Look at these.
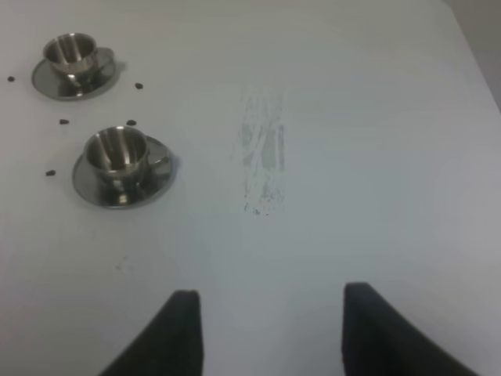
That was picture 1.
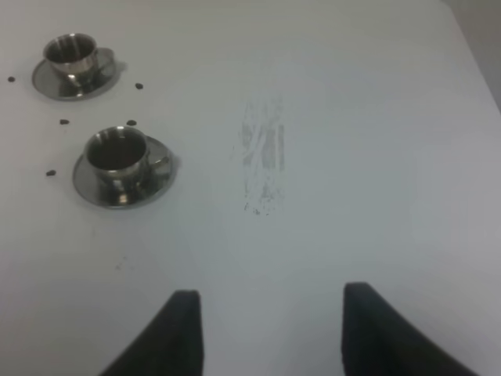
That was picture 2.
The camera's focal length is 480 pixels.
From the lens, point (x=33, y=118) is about 19.4 in away.
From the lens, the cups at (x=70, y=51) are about 20.9 in away.
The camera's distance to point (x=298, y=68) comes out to 22.4 in.
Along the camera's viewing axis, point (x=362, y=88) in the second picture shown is 21.7 in out.
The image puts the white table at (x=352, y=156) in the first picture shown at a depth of 18.6 in.
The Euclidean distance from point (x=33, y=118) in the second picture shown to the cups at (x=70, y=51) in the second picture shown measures 3.6 in.
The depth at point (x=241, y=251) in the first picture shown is 15.8 in.
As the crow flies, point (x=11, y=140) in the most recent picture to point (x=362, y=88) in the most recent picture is 14.9 in.
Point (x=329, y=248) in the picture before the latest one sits 15.9 in from the camera.
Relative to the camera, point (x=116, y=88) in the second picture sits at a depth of 21.1 in.
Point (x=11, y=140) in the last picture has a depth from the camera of 18.6 in.
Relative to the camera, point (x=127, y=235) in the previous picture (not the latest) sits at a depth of 16.2 in.
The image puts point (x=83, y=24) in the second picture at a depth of 23.9 in.
